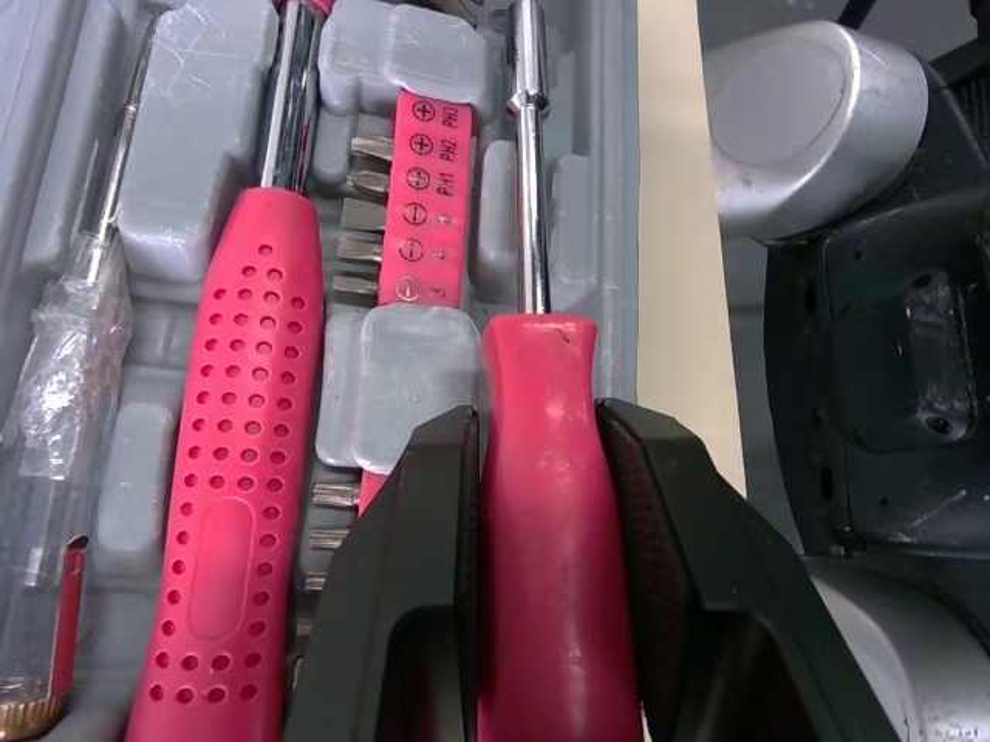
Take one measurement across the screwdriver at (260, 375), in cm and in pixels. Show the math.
Actual size ≈ 2.2 cm
Endpoints: (191, 364), (314, 385)
Size in pixels = √((314 − 191)² + (385 − 364)²) = 125 px
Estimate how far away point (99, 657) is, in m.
0.103
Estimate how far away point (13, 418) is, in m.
0.100
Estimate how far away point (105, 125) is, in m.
0.116
